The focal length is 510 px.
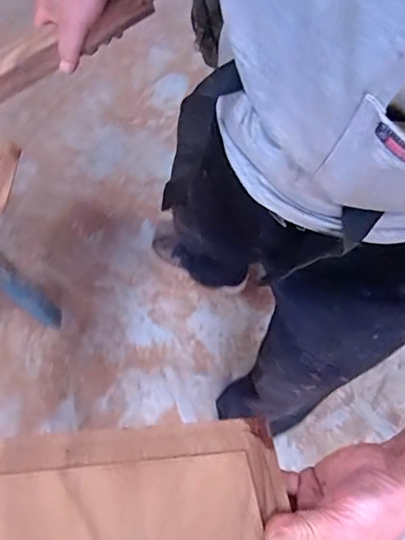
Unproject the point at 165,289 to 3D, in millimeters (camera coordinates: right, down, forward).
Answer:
(-96, 53, 1299)

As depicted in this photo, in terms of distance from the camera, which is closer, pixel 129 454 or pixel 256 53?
pixel 256 53

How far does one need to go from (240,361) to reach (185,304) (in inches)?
8.03

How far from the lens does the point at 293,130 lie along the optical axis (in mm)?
326

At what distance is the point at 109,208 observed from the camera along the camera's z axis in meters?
1.378

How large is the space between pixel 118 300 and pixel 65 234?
236 millimetres

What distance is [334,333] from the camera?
580 mm

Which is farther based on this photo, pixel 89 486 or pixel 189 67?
pixel 189 67

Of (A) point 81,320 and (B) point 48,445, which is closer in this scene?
(B) point 48,445

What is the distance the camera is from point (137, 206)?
138.4 cm

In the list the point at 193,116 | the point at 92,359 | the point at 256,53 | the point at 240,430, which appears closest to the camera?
the point at 256,53

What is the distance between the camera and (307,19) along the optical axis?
0.263 metres

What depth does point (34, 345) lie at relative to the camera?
1.166 metres

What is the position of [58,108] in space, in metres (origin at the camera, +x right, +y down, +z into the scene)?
(-0.415, -0.458, 1.482)

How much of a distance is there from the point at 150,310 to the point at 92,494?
0.944 metres

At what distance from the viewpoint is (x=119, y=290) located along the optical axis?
1275mm

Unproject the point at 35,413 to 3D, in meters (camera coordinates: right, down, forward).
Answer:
(-0.374, 0.321, 1.077)

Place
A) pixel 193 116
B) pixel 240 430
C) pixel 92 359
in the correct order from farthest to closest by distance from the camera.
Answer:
1. pixel 92 359
2. pixel 193 116
3. pixel 240 430

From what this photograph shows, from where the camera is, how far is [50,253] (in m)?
1.293

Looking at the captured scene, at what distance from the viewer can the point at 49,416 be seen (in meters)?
1.084

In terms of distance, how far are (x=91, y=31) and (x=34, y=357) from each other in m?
0.789

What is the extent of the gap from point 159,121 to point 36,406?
895 millimetres

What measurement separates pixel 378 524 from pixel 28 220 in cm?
116.6
